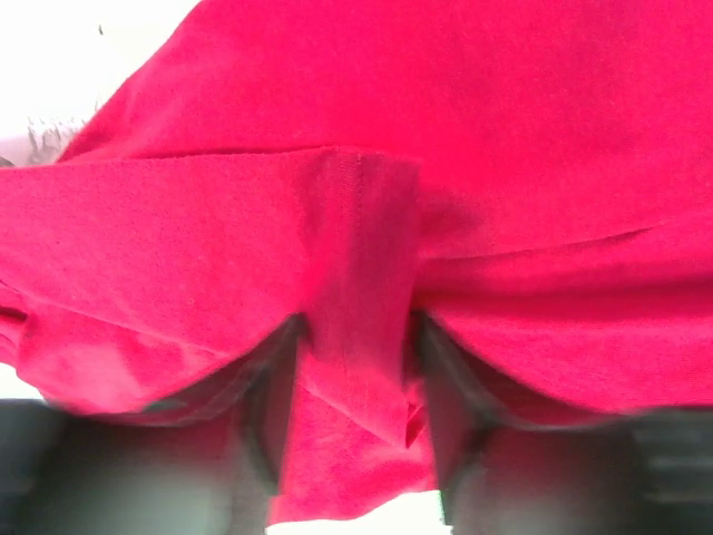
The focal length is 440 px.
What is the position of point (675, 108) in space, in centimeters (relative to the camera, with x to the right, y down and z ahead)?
(7.9, -4.1, 10.9)

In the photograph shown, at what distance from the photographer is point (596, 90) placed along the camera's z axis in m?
0.111

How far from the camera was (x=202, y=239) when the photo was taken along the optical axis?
140mm

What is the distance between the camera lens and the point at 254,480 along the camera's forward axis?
0.283 ft

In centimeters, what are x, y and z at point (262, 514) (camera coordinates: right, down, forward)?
(-2.2, 5.3, 9.3)

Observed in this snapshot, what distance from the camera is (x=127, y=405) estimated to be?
0.207 m

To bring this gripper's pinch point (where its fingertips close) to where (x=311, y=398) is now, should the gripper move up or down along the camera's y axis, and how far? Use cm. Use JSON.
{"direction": "down", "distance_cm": 3.5}

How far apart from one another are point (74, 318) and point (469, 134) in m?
0.182

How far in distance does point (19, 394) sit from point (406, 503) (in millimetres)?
233

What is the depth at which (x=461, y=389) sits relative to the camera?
0.278 ft

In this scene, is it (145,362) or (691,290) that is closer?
(691,290)

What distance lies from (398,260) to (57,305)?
0.147 m

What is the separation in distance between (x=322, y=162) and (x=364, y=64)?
2.8 centimetres

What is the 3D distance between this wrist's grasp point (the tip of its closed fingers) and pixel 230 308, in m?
0.046

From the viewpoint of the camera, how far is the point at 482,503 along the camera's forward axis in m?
0.071

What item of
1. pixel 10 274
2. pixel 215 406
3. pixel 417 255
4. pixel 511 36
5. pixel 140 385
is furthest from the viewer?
pixel 140 385

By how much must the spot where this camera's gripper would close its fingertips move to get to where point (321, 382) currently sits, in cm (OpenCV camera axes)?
(-1.3, 2.1, 0.4)

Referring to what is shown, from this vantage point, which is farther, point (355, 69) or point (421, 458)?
point (421, 458)

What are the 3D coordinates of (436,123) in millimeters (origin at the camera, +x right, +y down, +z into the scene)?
(20, -40, 119)

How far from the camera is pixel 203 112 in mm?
121

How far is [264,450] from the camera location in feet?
0.310

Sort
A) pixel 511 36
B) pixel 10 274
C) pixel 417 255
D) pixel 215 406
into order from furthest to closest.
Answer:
1. pixel 10 274
2. pixel 417 255
3. pixel 511 36
4. pixel 215 406

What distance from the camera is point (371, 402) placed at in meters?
0.143

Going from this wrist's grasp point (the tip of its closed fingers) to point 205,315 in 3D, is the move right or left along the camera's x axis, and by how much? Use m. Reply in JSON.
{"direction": "left", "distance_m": 0.055}

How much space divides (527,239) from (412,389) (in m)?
0.060

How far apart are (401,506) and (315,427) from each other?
2.78 inches
